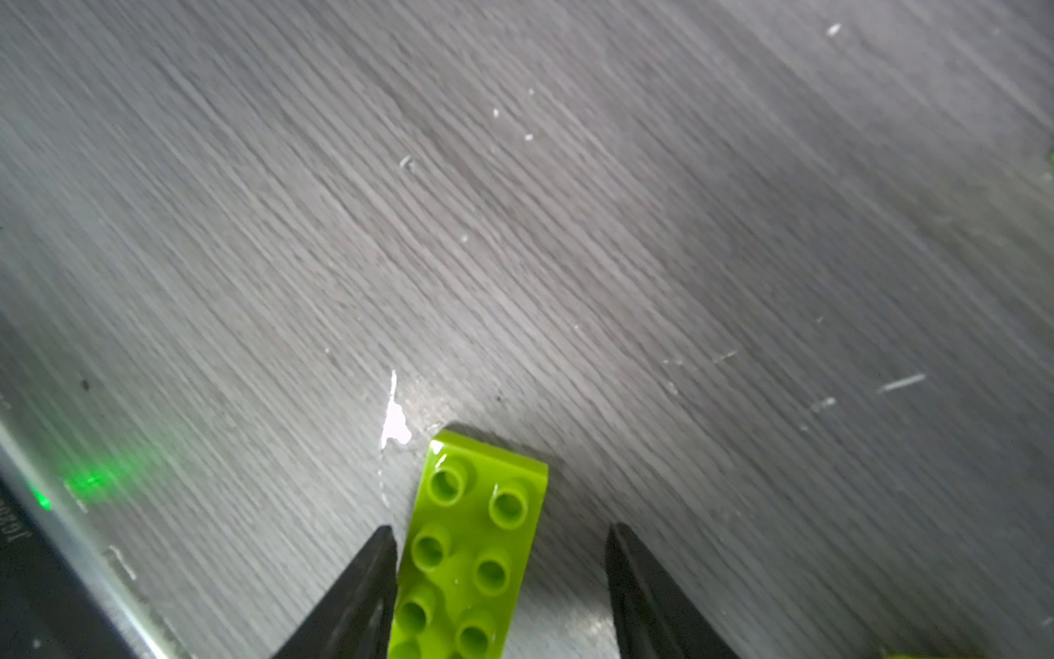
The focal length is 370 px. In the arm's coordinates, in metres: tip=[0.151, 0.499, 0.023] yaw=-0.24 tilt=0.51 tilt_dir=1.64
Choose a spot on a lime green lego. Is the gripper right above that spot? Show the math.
Lime green lego: at (481, 490)
Spot straight below the gripper: (513, 542)
Offset right in the picture: about -0.007 m
Offset up in the picture: about 0.014 m
Picture right, in the arm's axes = (cos(yaw), sin(yaw)) = (cos(-0.24), sin(-0.24)) = (0.971, -0.238)
Picture up, in the arm's axes = (-sin(yaw), cos(yaw)) = (0.238, 0.971)
Move = offset right * picture right + offset up * picture up = -0.007 * (0.971, -0.238) + 0.014 * (0.238, 0.971) = (-0.003, 0.015) m
New position = tip + move = (0.151, 0.499) + (-0.003, 0.015) = (0.148, 0.514) m
Length of the move = sqrt((-0.003)^2 + 0.015^2) = 0.015 m
Lined up (within 0.02 m)? 0.015 < 0.02, so yes
